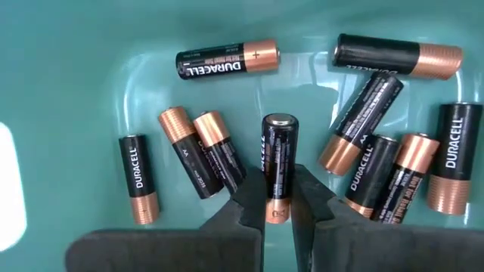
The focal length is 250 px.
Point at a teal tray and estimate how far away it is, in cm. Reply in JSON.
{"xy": [91, 83], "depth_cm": 11.9}
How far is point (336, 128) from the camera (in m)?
0.114
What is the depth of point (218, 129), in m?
0.119
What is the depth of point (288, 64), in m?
0.120
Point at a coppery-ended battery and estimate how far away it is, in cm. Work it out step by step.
Location: (249, 57)
Opposite edges: (176, 66), (279, 53)
Span in pixels = sqrt((279 - 176)^2 + (66 - 53)^2) = 104 px
Real span ≈ 4.9 cm
Depth = focal length * real span / span in pixels = 250 * 4.9 / 104 = 11.8 cm
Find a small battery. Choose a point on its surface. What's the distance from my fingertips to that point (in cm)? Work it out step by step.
Where the fingertips would meet: pixel (270, 181), depth ≈ 10.9 cm
Small battery: pixel (364, 115), depth ≈ 10.7 cm
Ahead = object depth - fingertip depth = 10.7 - 10.9 = -0.2 cm
Right of the fingertips ≈ 4.1 cm
Down from the fingertips ≈ -2.9 cm
Distance = sqrt(ahead^2 + right^2 + down^2) = sqrt((-0.2)^2 + 4.1^2 + (-2.9)^2) = 5.0 cm
